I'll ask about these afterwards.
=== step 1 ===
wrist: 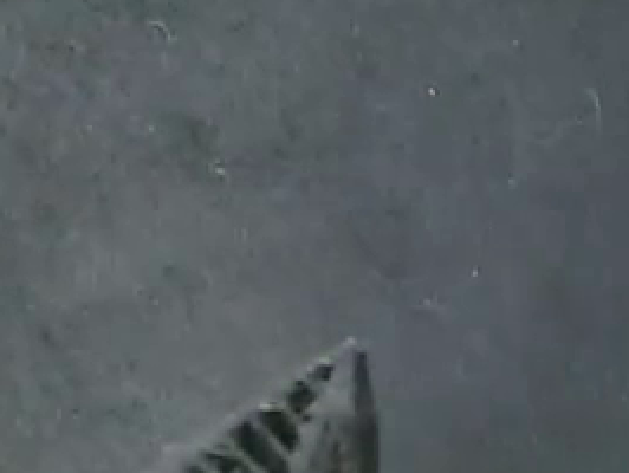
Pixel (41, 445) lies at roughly 23.8cm from the camera.
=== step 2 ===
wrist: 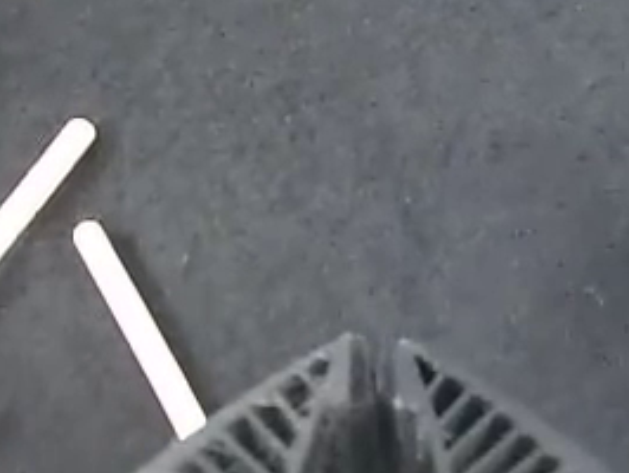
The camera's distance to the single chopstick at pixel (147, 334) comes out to 20.5cm.
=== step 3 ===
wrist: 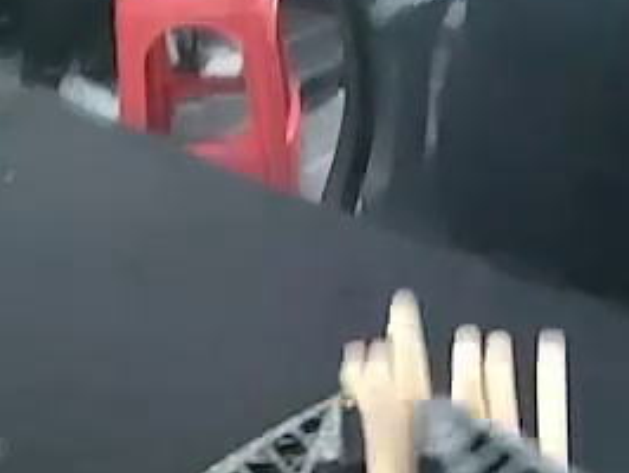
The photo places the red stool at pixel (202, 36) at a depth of 151.3cm.
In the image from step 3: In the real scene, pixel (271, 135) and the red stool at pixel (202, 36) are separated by 18.8cm, point to point.
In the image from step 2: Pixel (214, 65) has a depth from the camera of 22.1cm.
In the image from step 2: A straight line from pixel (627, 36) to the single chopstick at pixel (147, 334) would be 10.6cm long.
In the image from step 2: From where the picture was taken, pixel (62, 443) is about 20.5cm away.
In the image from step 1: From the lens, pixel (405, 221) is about 22.7cm away.
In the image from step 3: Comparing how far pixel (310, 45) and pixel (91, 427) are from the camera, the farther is pixel (310, 45).
